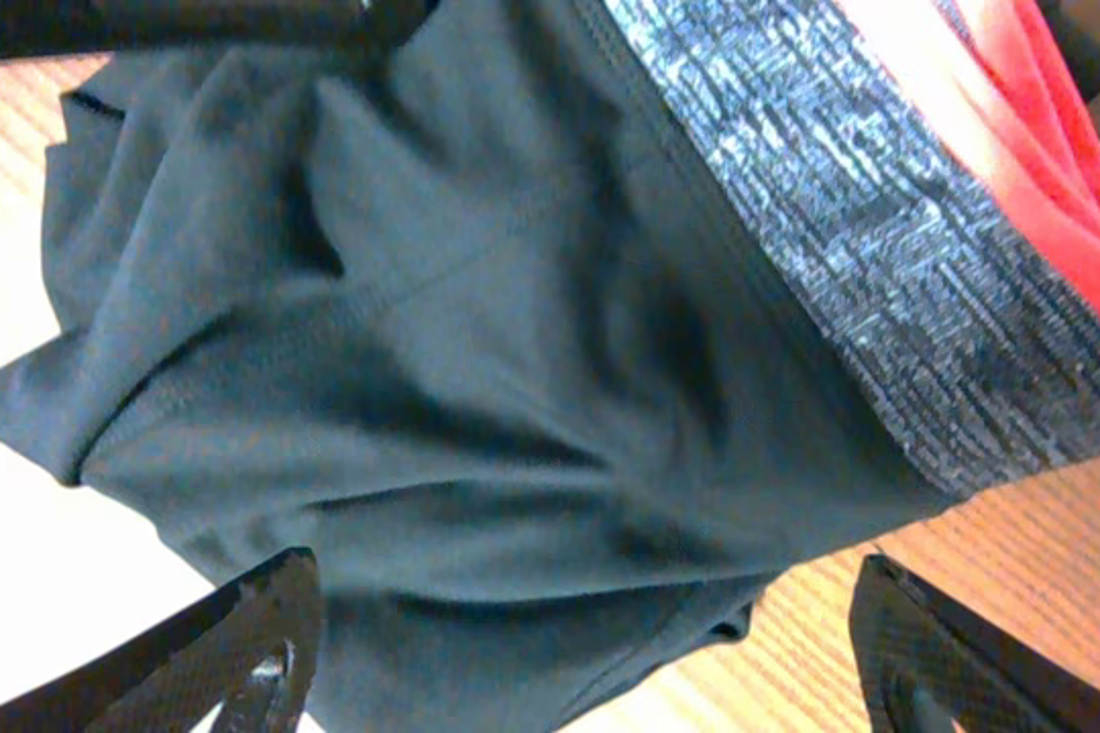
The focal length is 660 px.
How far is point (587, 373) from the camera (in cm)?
15.5
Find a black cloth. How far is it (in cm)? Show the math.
Position in the image: (441, 355)
Opposite edges: (165, 542), (702, 161)
Span in pixels = sqrt((702 - 165)^2 + (542 - 161)^2) = 658 px
True span: about 17.2 cm
Distance from the camera = focal length * true span / span in pixels = 660 * 17.2 / 658 = 17.3 cm
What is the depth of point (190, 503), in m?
0.172
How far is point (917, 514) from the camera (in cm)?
15.5
